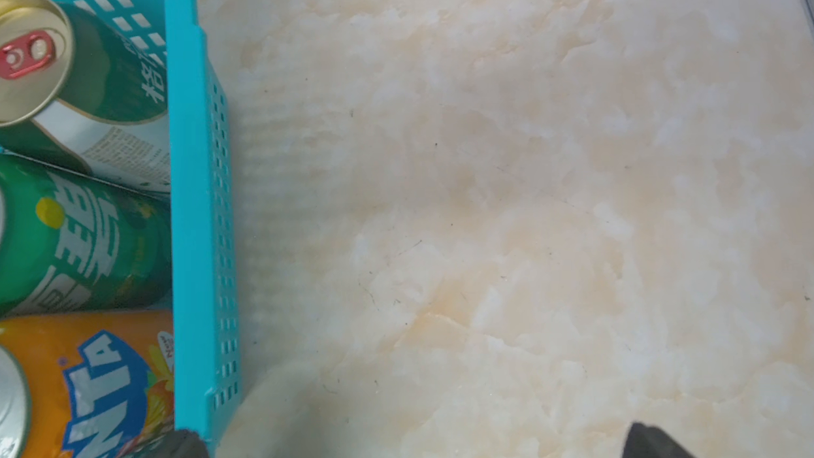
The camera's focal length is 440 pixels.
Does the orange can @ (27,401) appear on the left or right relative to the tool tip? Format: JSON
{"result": "left"}
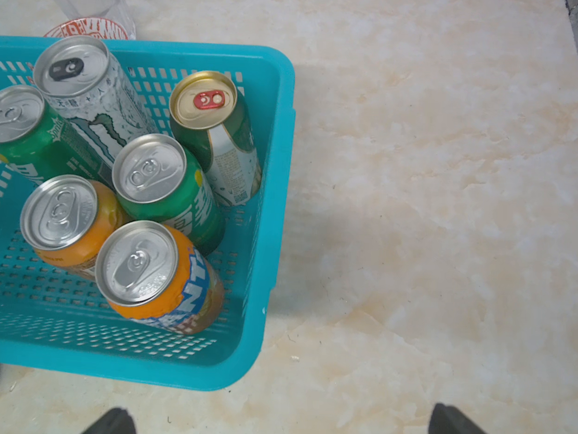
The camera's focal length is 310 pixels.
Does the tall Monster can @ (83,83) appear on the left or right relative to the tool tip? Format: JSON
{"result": "left"}
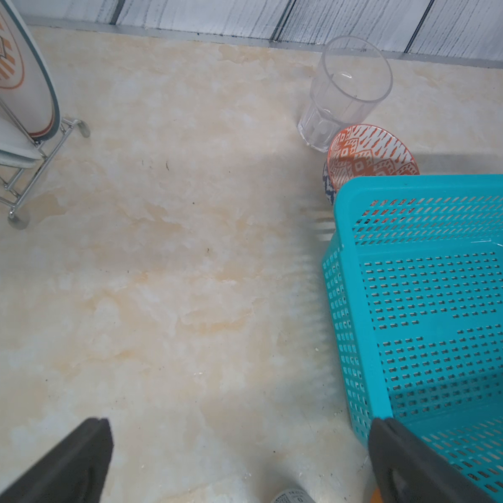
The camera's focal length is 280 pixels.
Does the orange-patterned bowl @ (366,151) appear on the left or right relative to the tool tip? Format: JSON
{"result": "right"}
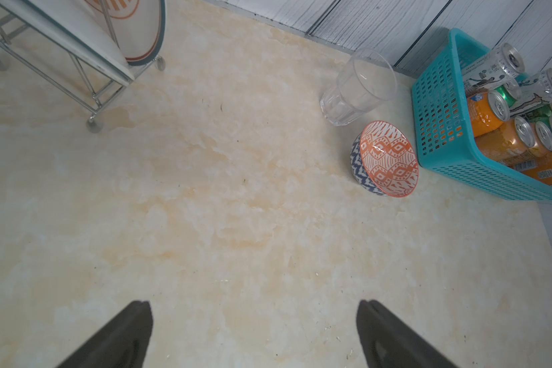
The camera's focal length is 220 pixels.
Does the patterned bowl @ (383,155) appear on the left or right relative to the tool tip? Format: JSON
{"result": "right"}
